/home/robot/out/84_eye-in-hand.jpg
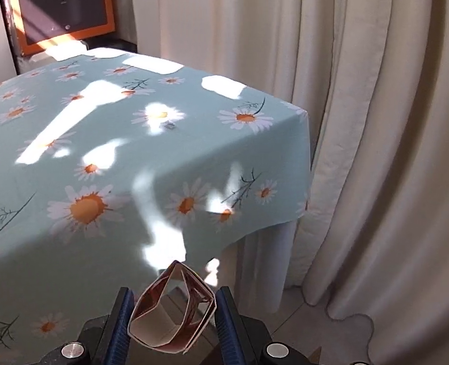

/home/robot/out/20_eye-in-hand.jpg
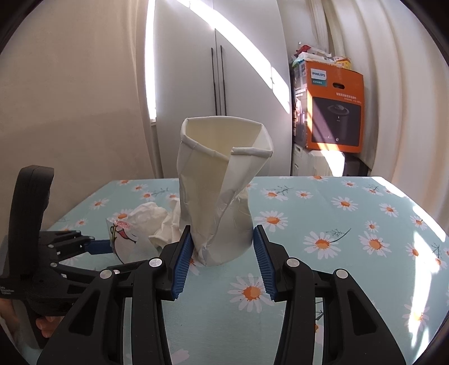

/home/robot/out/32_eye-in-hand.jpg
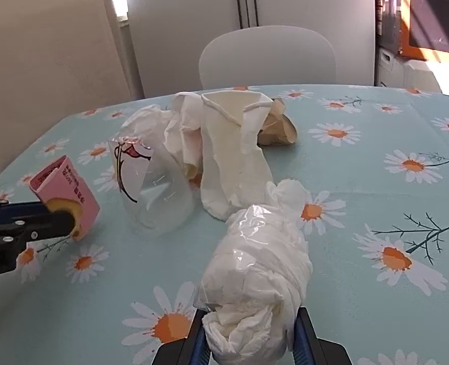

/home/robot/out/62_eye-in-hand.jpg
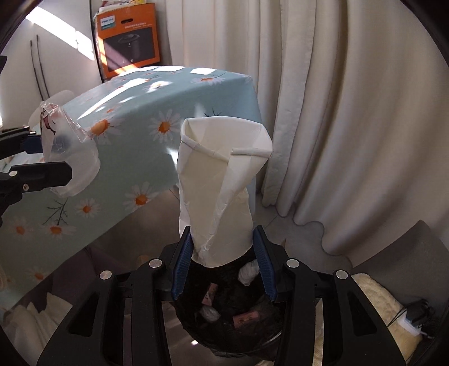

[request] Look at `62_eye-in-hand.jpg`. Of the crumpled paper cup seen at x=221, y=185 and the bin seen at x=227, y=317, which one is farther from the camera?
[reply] The bin.
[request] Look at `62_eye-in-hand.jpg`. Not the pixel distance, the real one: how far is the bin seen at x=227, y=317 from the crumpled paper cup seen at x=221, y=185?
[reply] About 42 centimetres apart.
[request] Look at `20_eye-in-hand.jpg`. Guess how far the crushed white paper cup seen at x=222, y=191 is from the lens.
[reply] Depth: 9 centimetres.
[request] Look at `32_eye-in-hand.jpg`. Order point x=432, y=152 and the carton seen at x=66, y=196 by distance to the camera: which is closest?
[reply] That's the carton seen at x=66, y=196.
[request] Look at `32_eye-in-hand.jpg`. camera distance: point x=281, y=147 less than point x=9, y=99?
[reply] yes
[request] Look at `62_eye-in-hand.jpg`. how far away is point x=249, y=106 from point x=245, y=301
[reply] 47 centimetres
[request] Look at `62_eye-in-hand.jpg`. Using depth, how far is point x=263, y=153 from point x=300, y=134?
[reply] Around 60 centimetres, point to point.
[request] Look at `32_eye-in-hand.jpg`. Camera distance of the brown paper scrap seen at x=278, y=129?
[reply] About 31 centimetres.
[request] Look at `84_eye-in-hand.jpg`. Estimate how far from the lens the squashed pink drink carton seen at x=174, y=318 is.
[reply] The squashed pink drink carton seen at x=174, y=318 sits about 10 centimetres away.
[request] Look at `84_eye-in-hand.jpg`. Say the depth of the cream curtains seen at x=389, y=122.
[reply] About 53 centimetres.
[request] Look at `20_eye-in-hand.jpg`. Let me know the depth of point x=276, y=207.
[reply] Approximately 33 centimetres.
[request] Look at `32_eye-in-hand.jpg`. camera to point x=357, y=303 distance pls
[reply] I'd say 16 centimetres.
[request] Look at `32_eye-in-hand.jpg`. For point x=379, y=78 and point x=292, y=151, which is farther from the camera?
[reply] Point x=379, y=78.
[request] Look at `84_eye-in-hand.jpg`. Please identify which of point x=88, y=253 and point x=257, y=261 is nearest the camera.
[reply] Pretty sure it's point x=88, y=253.
